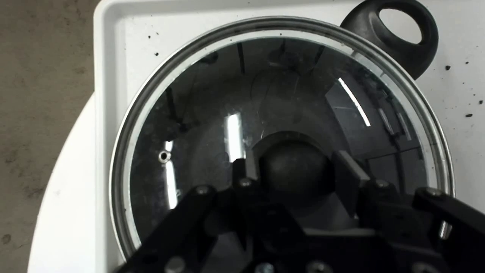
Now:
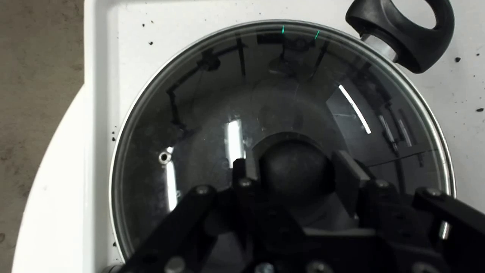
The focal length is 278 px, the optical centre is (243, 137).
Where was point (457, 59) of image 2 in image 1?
[448, 67]
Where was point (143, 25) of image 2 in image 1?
[149, 37]
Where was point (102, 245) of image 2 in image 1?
[113, 246]
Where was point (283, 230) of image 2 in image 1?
on the gripper
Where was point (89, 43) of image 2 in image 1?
[99, 54]
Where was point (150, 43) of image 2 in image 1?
[156, 54]
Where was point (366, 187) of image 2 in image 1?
on the gripper
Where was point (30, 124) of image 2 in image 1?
[34, 126]
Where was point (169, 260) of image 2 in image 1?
on the gripper
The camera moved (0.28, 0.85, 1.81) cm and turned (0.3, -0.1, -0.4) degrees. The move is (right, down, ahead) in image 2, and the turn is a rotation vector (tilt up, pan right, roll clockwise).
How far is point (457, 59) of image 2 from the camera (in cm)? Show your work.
Same point in image 1: (448, 67)
Lens distortion: small
Without the rotation = (448, 67) rotated by (-0.3, 0.1, 0.4) degrees = (449, 70)
Disparity in y = 70 − 59 = 11 px
Pixels from centre = 70 − 137 = -67 px
Depth = (focal length × move down − pixels from centre × move ahead) ÷ disparity = (278 × 0.85 − (-67) × 1.81) ÷ 11 = (236.3 − (-121.27)) ÷ 11 = 357.57 ÷ 11 = 32.5 cm
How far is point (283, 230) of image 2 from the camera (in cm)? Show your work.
Same point in image 1: it moves with the camera, so can't triangulate
Depth ≈ 9.0 cm
